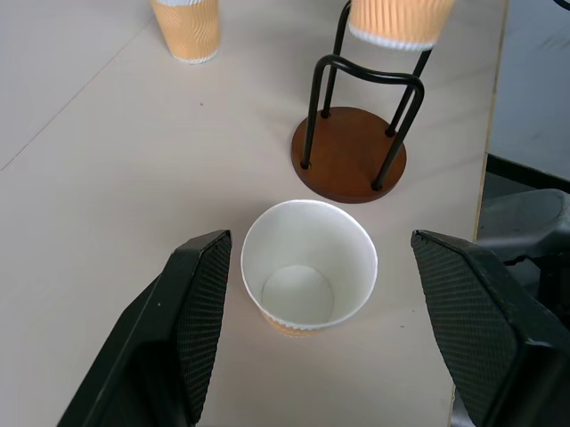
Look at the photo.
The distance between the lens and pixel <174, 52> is 37 centimeters.
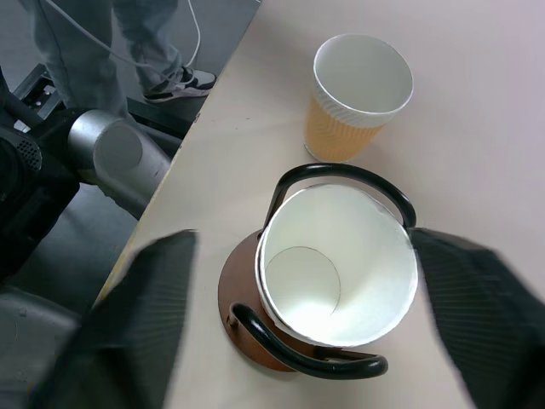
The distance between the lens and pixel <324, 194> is 18 centimeters.
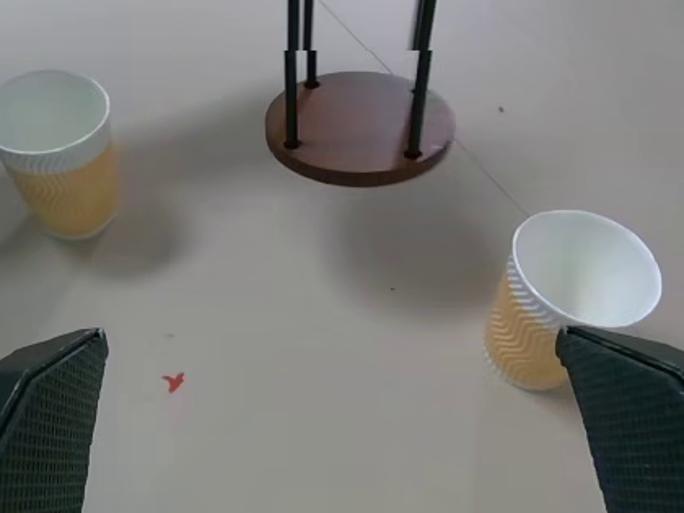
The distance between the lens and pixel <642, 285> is 33 centimeters.
